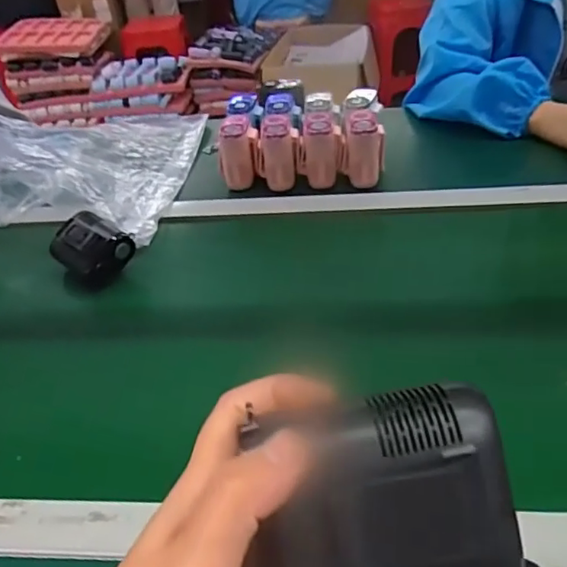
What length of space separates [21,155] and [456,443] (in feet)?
2.232

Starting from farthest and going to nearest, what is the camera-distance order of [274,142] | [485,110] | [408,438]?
[485,110], [274,142], [408,438]

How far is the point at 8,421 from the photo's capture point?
97.0 centimetres

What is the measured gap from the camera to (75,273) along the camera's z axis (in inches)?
25.80

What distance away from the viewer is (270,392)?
208mm

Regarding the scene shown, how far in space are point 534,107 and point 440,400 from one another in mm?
782

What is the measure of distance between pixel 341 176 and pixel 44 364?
61.9 cm

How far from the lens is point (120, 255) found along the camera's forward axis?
645 millimetres

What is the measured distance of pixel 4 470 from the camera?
96.6cm

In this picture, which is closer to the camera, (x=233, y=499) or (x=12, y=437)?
(x=233, y=499)

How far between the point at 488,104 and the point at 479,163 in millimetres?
116

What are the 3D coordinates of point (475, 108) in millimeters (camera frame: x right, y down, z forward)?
(287, -261, 862)

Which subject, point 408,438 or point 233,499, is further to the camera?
point 408,438

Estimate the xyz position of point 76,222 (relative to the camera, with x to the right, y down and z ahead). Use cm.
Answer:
(-23.4, -6.9, 65.4)

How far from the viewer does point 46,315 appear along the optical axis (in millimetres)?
994

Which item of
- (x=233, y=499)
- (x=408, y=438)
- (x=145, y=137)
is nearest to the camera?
(x=233, y=499)

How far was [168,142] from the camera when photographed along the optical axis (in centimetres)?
95.1

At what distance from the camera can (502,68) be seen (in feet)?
2.861

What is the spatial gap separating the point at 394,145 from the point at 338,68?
1.745 meters

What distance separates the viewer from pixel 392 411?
181 millimetres

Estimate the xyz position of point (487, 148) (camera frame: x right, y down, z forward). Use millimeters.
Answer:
(328, -217, 930)

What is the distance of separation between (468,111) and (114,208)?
0.535 metres

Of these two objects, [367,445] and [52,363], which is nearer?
[367,445]
